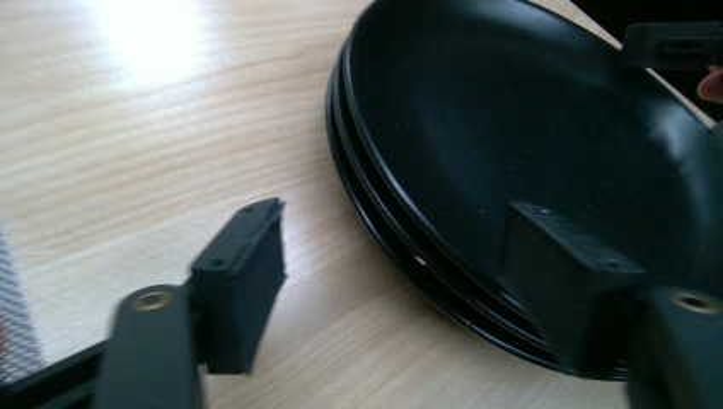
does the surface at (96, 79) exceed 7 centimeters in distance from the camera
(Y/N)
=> Y
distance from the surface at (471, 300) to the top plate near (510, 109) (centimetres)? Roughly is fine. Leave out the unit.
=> 14
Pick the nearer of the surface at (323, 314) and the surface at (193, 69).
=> surface at (323, 314)
